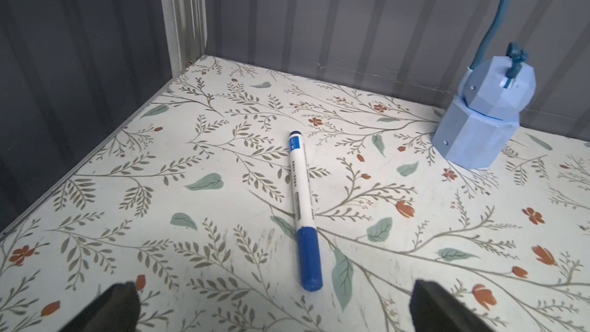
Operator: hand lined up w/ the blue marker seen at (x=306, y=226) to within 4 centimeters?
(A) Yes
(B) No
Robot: B
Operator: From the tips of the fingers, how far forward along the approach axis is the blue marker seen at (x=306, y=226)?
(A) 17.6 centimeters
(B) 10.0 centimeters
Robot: B
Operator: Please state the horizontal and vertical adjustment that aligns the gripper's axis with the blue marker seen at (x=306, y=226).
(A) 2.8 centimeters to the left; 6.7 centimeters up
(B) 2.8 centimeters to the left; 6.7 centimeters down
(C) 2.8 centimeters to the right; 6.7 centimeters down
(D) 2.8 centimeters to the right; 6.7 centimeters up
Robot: C
